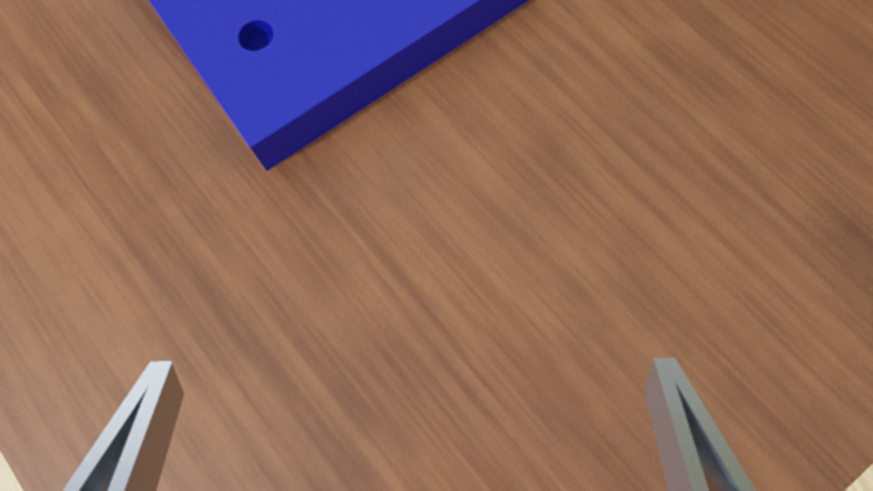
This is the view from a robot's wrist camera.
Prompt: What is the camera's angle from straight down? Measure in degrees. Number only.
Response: 19

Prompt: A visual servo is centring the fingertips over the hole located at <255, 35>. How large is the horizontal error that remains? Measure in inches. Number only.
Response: 8

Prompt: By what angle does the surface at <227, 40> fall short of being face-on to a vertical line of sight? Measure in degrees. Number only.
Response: 0

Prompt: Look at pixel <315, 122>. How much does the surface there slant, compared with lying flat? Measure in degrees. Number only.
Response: 90

